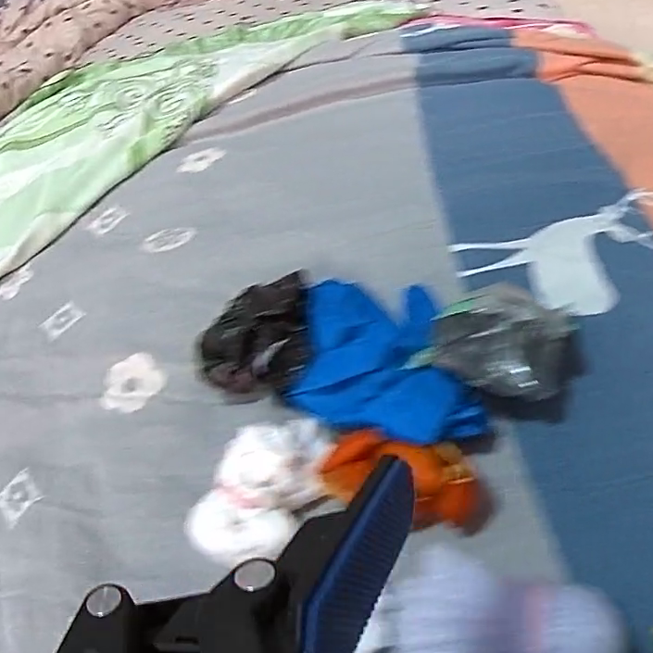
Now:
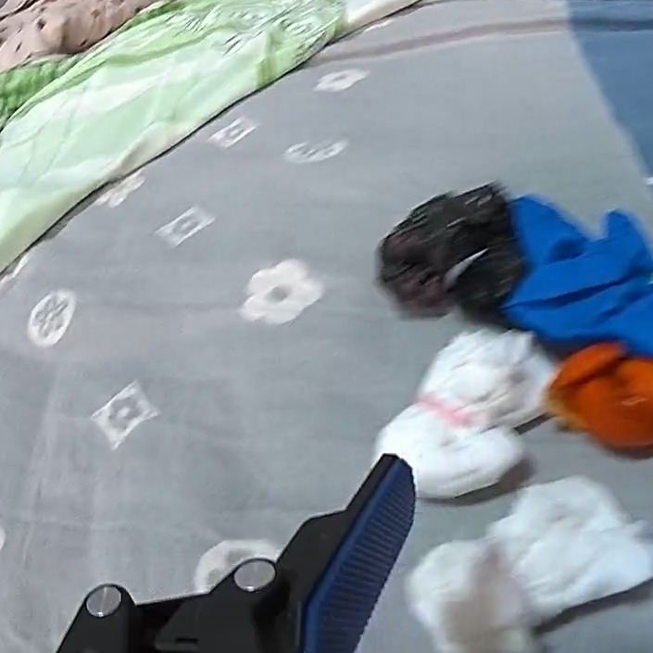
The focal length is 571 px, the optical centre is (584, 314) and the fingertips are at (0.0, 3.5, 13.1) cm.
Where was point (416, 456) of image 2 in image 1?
[212, 534]
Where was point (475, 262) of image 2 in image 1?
[280, 349]
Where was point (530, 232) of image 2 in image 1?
[321, 320]
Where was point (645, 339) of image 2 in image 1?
[396, 424]
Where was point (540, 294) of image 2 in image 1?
[317, 382]
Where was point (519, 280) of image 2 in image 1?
[307, 367]
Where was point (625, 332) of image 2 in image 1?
[379, 419]
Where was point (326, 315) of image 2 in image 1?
[166, 403]
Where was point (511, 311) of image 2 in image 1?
[297, 399]
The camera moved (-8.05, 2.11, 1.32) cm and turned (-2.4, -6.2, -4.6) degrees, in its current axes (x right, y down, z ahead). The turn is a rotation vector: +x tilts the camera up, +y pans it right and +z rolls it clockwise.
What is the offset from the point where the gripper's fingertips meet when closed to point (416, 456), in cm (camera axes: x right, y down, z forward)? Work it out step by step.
In image 1: (212, 534)
Lens distortion: too large to triangulate
Depth by eye ≈ 19.8 cm
Right of the camera ≈ -6.2 cm
Down from the camera ≈ 5.2 cm
Offset = (right, down, depth) - fingertips = (-6.2, 5.2, 19.8) - (0.0, 3.5, 13.1) = (-6.2, 1.7, 6.7) cm
Is that point where the fingertips would close? no
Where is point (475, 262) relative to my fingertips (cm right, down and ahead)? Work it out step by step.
In image 1: (280, 349)
Lens distortion: too large to triangulate
Depth by eye ≈ 27.4 cm
Right of the camera = (x - centre x) × depth / focal length = (475 - 584) × 27.4 / 571 = -5.2 cm
Down from the camera = (y - centre y) × depth / focal length = (262 - 314) × 27.4 / 571 = -2.5 cm
Offset = (right, down, depth) - fingertips = (-5.2, -2.5, 27.4) - (0.0, 3.5, 13.1) = (-5.2, -6.0, 14.3) cm
Is that point where the fingertips would close? no
